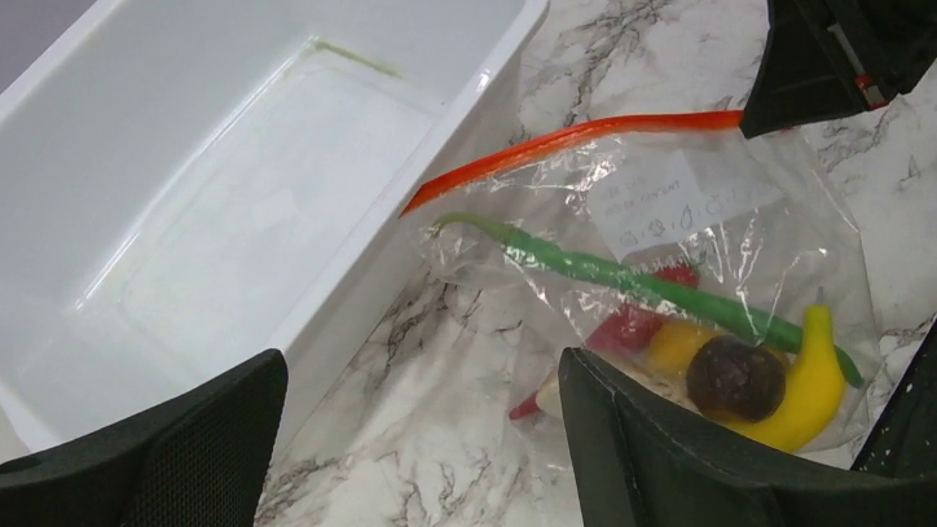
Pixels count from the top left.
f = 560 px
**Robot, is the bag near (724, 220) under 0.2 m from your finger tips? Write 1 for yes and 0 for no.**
0

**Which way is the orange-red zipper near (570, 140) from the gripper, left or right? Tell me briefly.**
Easy: right.

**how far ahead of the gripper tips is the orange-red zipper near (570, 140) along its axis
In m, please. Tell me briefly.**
0.218 m more.

